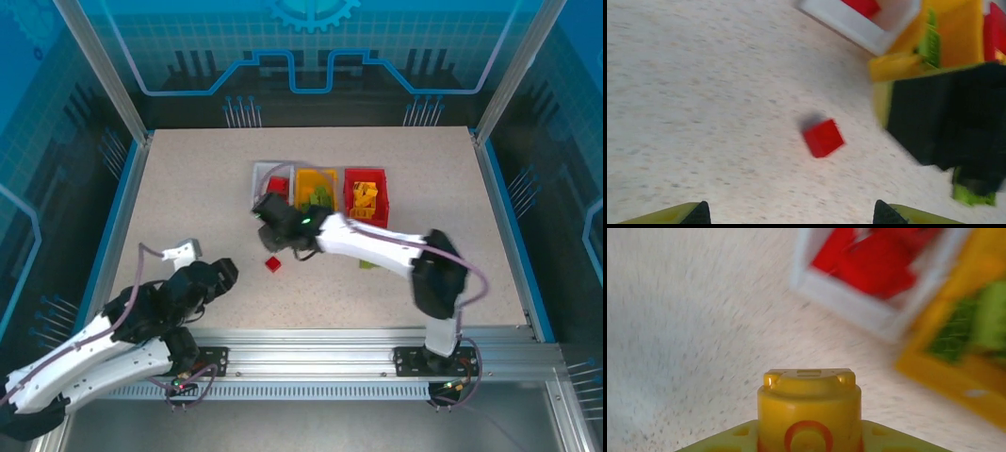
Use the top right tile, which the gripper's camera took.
[INFO] the loose red lego @ (824, 136) measured width: 3.4 cm
[INFO] camera depth of the loose red lego @ (824, 136): 29.7 cm
